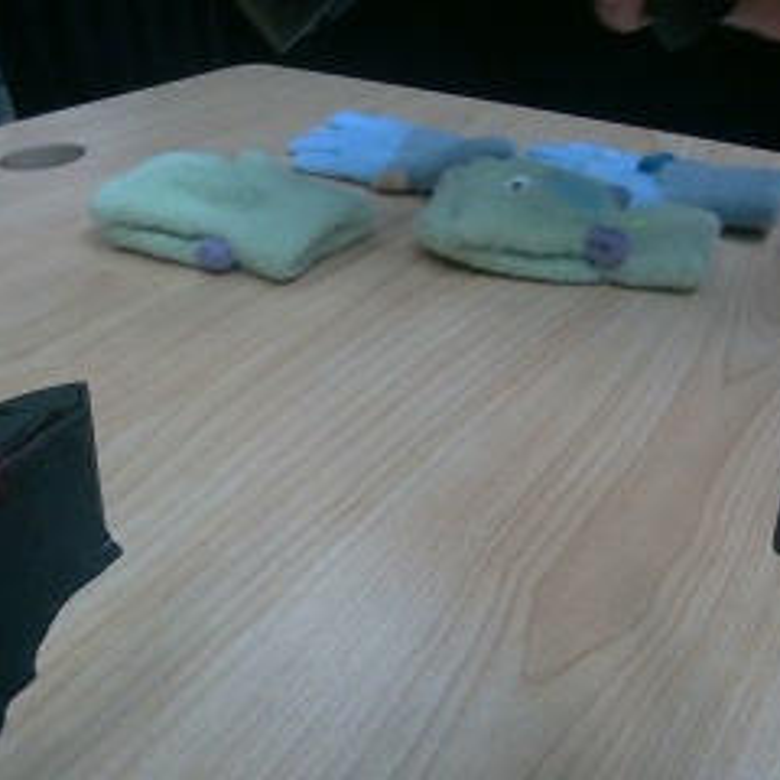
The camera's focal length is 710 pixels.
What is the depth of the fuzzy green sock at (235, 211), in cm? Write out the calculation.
Real size ~ 11.6 cm
Edge pixels: (97, 190), (367, 232)
Apparent size = sqrt((367 - 97)**2 + (232 - 190)**2) = 273 px
Depth = focal length * real size / apparent size = 710 * 11.6 / 273 = 30.2 cm
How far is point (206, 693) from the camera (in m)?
0.139
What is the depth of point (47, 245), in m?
0.315
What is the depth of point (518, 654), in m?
0.145
